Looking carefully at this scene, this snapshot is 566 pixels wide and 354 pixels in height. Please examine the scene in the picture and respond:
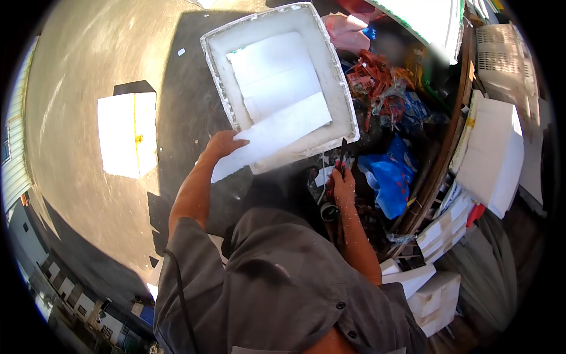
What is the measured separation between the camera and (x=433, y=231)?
62.3 cm

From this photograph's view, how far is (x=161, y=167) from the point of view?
1.266 metres

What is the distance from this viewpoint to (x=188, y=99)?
107.4 centimetres

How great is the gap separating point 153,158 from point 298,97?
1.149m

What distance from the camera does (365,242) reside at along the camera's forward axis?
0.426 metres

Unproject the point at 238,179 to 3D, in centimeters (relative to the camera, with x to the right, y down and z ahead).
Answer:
(-31.1, 6.9, 136.5)

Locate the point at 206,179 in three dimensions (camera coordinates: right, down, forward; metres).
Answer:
(-0.183, 0.022, 0.429)

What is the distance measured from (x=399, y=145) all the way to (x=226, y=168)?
848 millimetres

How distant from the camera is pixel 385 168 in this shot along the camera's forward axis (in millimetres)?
730

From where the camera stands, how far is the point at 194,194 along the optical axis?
37.7cm

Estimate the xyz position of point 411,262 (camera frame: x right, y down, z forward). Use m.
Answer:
(1.213, 0.839, 1.161)

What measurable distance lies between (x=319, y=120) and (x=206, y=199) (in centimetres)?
48.0

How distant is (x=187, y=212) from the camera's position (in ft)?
1.152

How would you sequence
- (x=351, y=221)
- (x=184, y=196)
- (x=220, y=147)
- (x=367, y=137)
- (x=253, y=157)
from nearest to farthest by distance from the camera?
(x=184, y=196) → (x=351, y=221) → (x=220, y=147) → (x=253, y=157) → (x=367, y=137)

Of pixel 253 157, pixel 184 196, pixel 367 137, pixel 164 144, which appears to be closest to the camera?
pixel 184 196

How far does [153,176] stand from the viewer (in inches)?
51.32

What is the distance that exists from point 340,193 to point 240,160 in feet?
1.137

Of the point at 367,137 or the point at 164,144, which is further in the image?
the point at 164,144

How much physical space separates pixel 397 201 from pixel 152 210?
6.309 feet

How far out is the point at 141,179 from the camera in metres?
1.293

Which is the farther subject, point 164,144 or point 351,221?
point 164,144

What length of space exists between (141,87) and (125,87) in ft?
0.735
